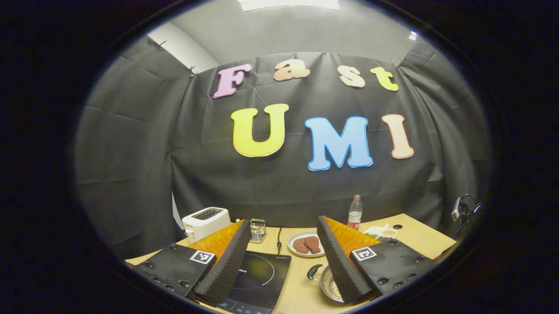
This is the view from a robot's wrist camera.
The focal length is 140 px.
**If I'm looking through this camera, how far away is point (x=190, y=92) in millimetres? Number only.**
884

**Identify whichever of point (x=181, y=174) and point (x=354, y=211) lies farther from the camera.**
point (x=181, y=174)

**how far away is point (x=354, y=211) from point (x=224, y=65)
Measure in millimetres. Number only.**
1569

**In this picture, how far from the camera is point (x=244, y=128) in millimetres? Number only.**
772

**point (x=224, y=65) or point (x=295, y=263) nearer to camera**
point (x=295, y=263)

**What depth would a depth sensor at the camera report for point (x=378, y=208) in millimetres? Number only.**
591

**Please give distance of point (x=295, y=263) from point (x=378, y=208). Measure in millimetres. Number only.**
555

